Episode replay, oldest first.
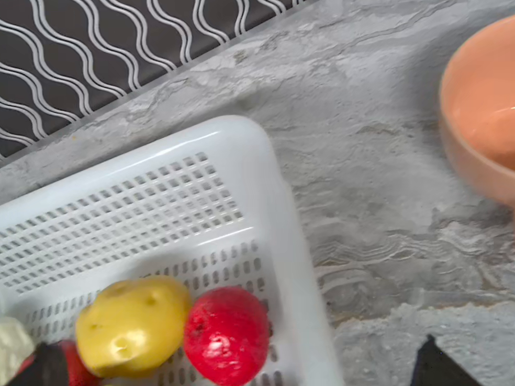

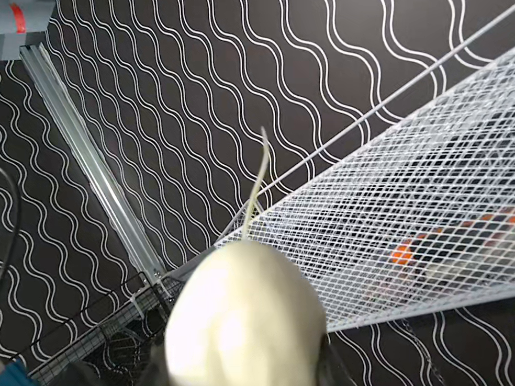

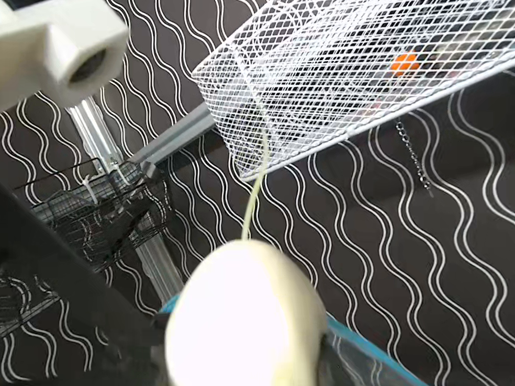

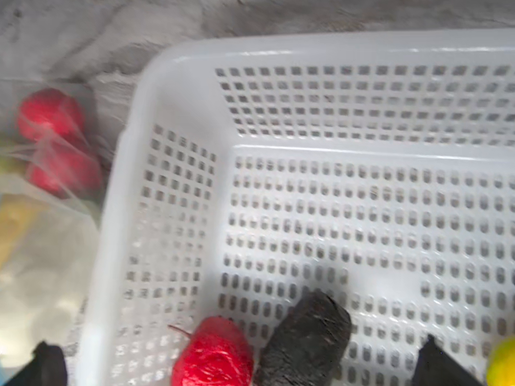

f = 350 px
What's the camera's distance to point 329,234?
0.29 m
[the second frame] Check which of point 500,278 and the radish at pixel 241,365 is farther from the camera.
point 500,278
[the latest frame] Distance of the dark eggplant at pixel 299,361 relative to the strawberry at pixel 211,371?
0.06 m
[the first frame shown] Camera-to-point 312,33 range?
0.39 m
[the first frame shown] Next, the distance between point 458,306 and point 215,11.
0.39 m
